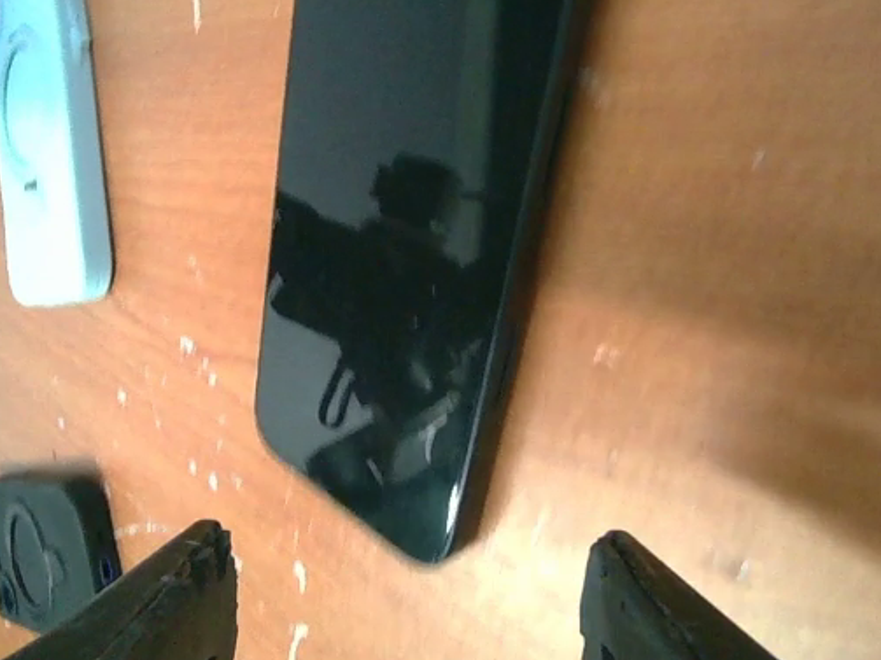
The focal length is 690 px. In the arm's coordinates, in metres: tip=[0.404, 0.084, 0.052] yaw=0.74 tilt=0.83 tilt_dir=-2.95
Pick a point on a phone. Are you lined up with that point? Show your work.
Phone: pixel (442, 20)
Spot straight below the gripper: (571, 479)
Error right in the picture ≈ -0.021 m
Error up in the picture ≈ 0.084 m
Picture right, in the arm's axes = (cos(yaw), sin(yaw)) = (cos(0.74), sin(0.74)) = (0.738, 0.674)
Picture up, in the arm's axes = (-sin(yaw), cos(yaw)) = (-0.674, 0.738)
Move = error right · picture right + error up · picture up = -0.021 · (0.738, 0.674) + 0.084 · (-0.674, 0.738) = (-0.072, 0.048) m
Target = tip + move = (0.404, 0.084) + (-0.072, 0.048) = (0.332, 0.132) m
Distance to move = √((-0.072)² + 0.048²) = 0.087 m
Lined up (within 0.02 m)? 0.087 ≥ 0.02, so no
